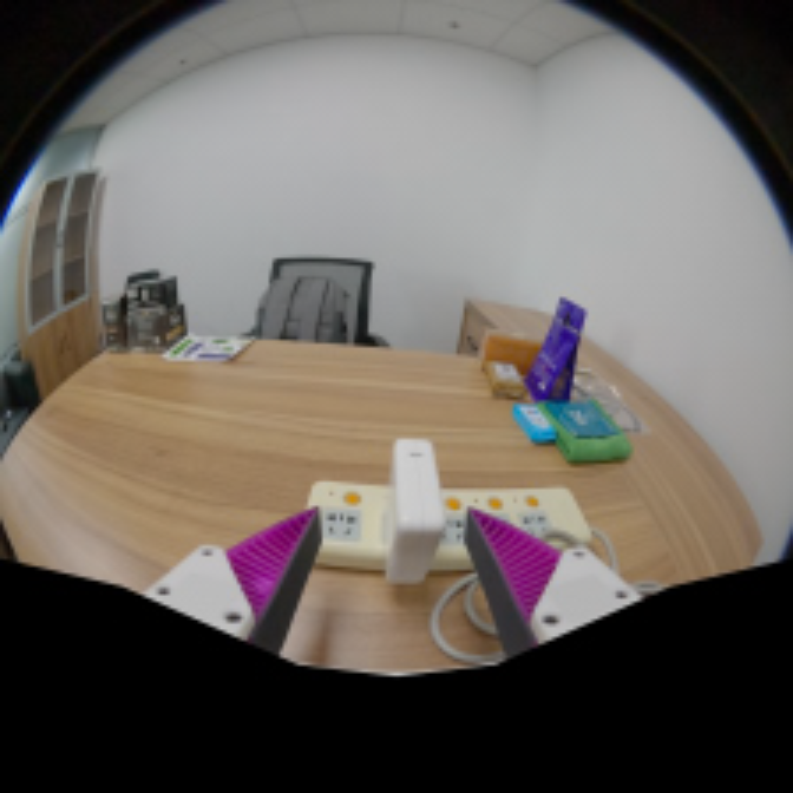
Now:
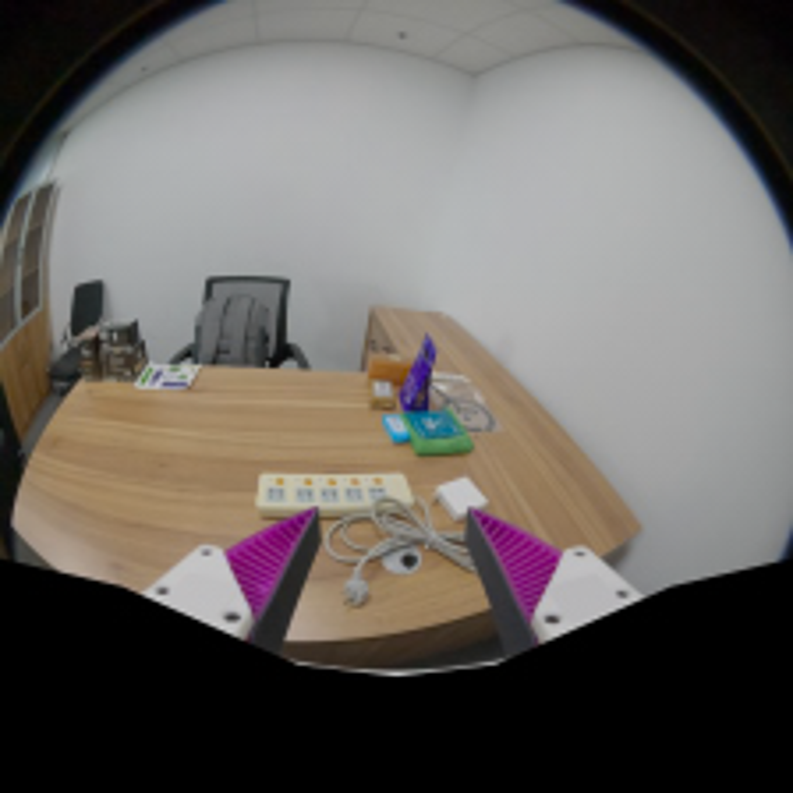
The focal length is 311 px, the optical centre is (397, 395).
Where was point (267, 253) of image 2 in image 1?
[344, 242]
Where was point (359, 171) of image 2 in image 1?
[440, 157]
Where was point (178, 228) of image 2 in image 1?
[243, 215]
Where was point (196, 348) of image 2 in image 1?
[258, 332]
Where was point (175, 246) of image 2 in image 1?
[239, 234]
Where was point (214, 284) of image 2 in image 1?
[282, 266]
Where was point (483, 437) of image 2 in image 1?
[634, 439]
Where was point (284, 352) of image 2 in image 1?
[367, 342]
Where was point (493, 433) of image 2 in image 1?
[643, 436]
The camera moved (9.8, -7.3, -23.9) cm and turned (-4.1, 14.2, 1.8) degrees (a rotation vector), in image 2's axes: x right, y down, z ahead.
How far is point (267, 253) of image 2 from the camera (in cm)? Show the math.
In image 1: (344, 242)
Lens distortion: too large to triangulate
Depth ≈ 156.2 cm
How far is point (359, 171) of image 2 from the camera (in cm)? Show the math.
In image 1: (440, 157)
Lens distortion: too large to triangulate
Depth ≈ 143.9 cm
